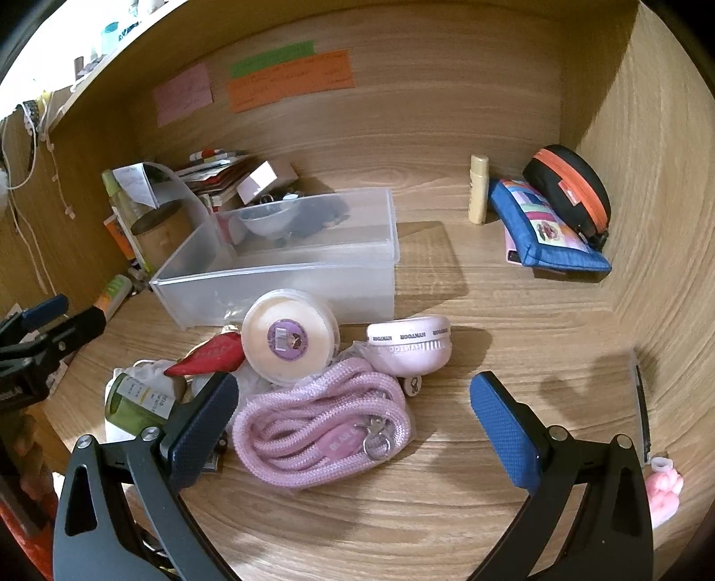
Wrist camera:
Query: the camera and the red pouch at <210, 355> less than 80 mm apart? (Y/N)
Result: N.
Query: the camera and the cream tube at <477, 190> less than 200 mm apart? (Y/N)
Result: N.
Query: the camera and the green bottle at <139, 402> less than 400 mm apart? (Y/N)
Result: Y.
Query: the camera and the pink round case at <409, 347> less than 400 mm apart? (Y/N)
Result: Y.
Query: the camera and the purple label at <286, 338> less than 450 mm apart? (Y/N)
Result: Y.
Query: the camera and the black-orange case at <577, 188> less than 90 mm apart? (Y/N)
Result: N.
